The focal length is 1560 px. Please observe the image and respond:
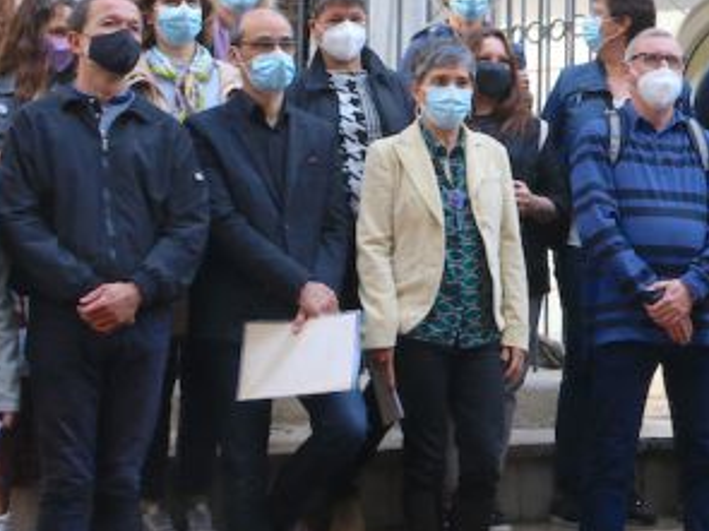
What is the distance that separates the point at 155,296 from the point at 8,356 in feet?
1.57

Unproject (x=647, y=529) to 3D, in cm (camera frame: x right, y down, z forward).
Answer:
(110, 100, 580)

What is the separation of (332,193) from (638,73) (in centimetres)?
120

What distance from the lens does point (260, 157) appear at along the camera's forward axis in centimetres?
508

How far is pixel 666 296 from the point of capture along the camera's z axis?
16.8ft

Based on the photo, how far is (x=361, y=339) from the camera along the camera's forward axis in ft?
16.6

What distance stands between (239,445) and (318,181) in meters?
0.90

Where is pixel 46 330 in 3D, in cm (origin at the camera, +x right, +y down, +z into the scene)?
(-89, 19, 466)

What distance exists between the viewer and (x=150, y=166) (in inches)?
189

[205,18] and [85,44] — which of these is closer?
[85,44]

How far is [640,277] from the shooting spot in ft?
16.9

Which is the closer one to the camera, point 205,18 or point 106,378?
point 106,378

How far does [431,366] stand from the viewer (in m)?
5.04

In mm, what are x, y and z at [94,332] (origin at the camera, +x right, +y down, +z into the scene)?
(-751, 195, 4627)

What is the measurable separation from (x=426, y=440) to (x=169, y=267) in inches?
41.0

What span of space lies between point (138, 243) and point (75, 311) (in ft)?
0.91

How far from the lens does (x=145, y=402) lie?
4.72m

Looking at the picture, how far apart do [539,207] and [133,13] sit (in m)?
1.69

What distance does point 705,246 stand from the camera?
17.5ft

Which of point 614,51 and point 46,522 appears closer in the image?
point 46,522

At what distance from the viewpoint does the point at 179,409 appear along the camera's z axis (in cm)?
545
